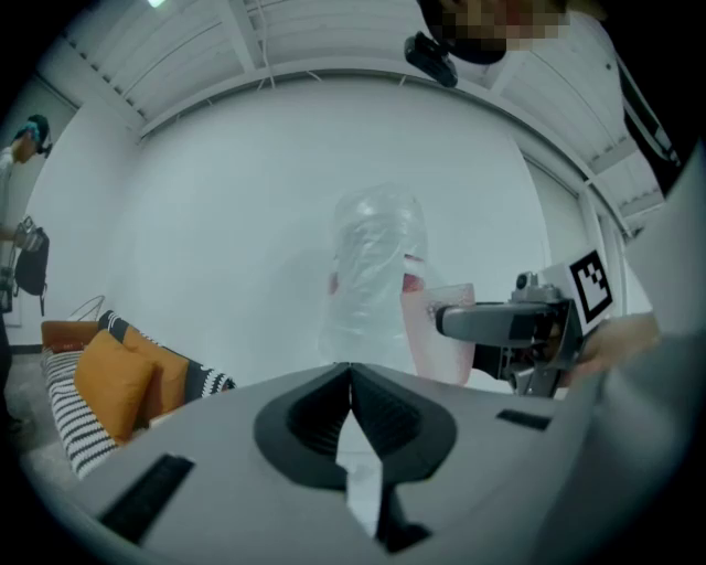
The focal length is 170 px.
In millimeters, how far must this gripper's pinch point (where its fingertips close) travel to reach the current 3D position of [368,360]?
250

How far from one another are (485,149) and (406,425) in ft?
4.66

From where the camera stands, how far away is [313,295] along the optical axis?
59.9 cm

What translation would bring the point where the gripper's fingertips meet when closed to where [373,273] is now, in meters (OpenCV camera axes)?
(0.034, -0.074, 0.227)

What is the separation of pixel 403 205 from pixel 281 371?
26.70 inches

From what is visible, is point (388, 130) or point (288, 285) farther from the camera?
point (388, 130)

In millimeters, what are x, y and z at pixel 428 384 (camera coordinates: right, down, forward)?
(39, 52, 74)

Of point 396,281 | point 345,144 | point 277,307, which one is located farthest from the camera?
point 345,144

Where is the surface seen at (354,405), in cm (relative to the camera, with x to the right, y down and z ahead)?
(0.1, 8.1, 9.6)

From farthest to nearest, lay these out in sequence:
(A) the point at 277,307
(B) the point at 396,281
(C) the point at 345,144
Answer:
(C) the point at 345,144
(A) the point at 277,307
(B) the point at 396,281

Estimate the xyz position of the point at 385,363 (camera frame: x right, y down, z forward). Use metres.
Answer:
(0.072, 0.178, 0.343)

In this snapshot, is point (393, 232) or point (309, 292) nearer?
point (393, 232)

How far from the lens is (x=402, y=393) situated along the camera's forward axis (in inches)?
2.62

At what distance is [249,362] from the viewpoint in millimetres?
568

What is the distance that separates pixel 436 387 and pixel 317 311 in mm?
553

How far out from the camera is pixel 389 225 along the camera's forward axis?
34.3 cm

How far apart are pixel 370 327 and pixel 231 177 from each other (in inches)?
39.25

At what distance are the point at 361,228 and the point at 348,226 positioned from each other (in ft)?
0.11

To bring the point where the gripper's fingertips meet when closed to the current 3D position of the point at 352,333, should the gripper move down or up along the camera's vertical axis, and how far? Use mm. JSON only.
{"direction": "down", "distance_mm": 51}

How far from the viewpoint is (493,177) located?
2.278 ft

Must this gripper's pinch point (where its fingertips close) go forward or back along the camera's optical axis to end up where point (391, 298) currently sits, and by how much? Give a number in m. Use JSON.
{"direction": "forward", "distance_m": 0.223}

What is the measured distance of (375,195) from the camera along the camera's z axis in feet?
1.16

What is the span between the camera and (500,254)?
24.78 inches

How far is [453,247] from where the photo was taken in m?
0.63

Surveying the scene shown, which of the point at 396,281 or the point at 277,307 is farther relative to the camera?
the point at 277,307

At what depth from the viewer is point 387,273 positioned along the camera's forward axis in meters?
0.34

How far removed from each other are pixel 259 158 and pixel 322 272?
72.4 cm
